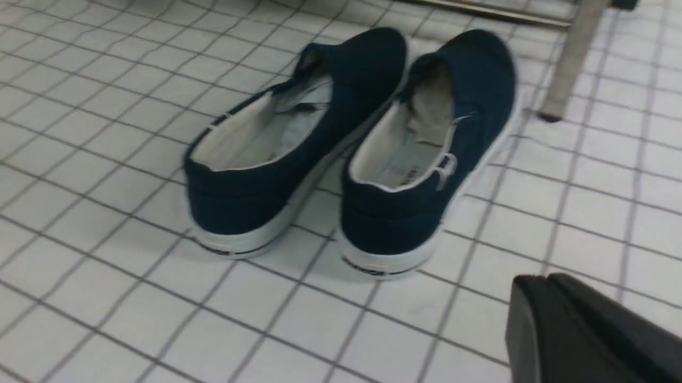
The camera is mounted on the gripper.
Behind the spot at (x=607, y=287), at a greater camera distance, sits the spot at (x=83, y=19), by 26.4 cm.
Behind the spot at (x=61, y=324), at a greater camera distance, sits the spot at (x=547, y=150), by 8.6 cm.
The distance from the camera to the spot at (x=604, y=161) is 38.0 cm.
